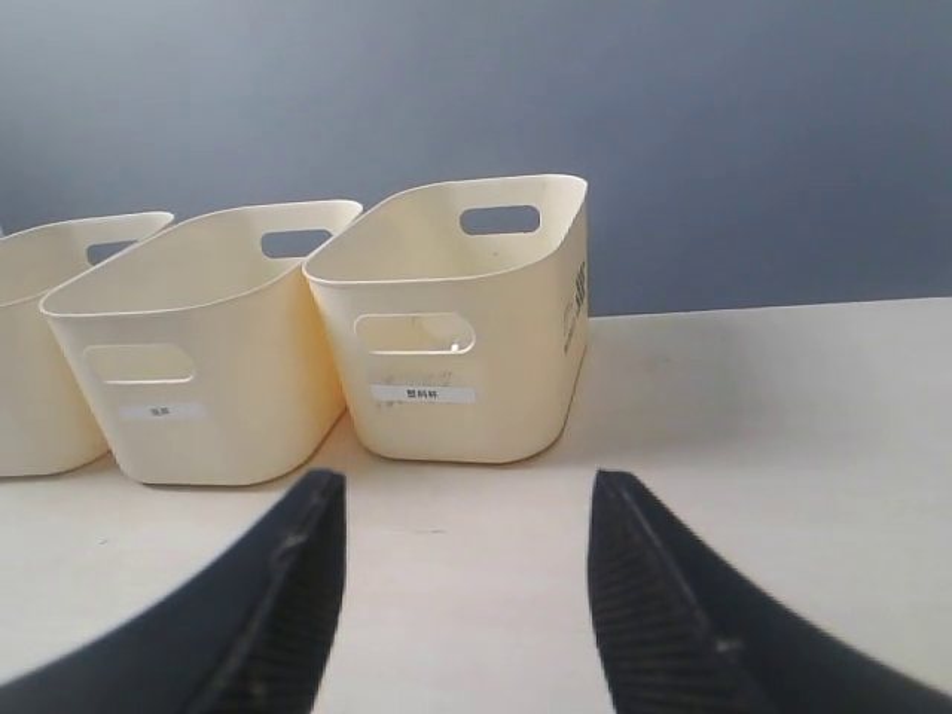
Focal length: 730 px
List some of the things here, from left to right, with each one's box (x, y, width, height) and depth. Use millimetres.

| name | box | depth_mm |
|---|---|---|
| cream plastic basket | [0, 213, 173, 264] | 545 |
| cream plastic basket | [42, 201, 319, 284] | 456 |
| cream plastic basket | [305, 176, 283, 287] | 443 |

